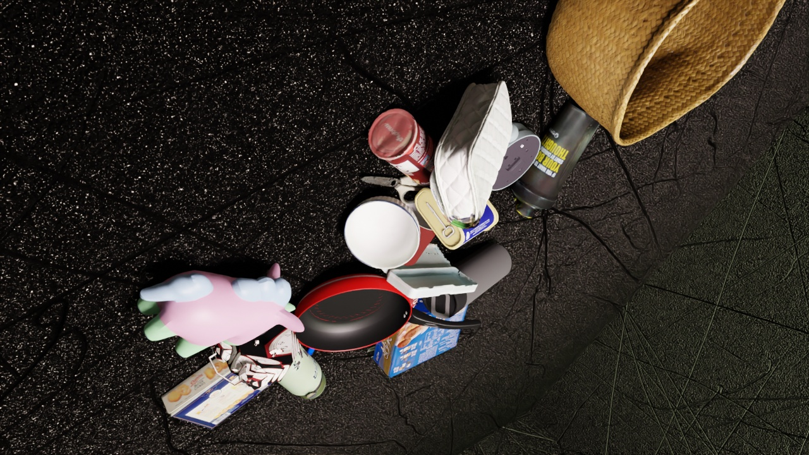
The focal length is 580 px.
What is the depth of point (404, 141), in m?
0.78
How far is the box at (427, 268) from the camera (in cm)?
104.0
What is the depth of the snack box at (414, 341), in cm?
130.3
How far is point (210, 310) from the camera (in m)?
0.73
